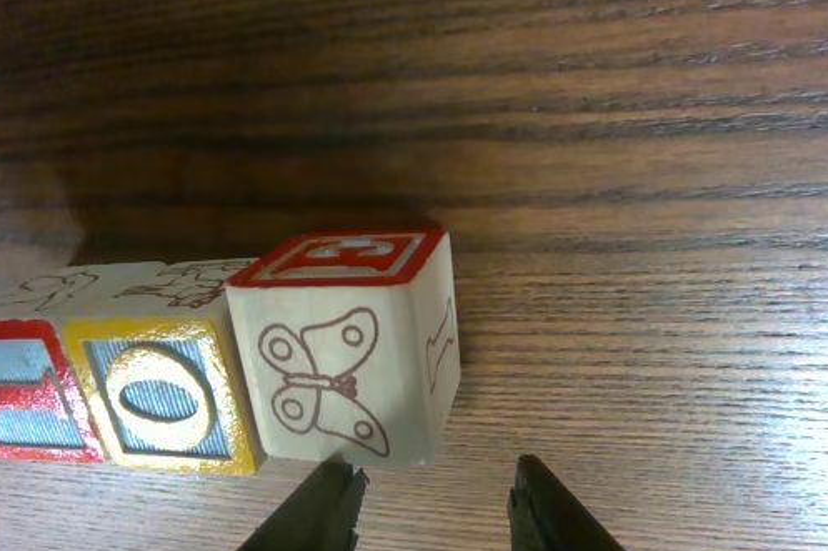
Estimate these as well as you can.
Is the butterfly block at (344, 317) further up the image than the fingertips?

Yes.

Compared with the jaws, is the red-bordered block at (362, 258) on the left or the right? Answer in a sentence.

In this image, the red-bordered block at (362, 258) sits on the gripper's left.

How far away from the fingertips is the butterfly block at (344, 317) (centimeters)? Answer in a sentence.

The butterfly block at (344, 317) lies roughly 3.7 cm from the fingertips.

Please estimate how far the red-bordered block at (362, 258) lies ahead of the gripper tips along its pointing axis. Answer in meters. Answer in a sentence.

Only counting the approach direction, the red-bordered block at (362, 258) is forward of the fingertip plane by 0.008 m.

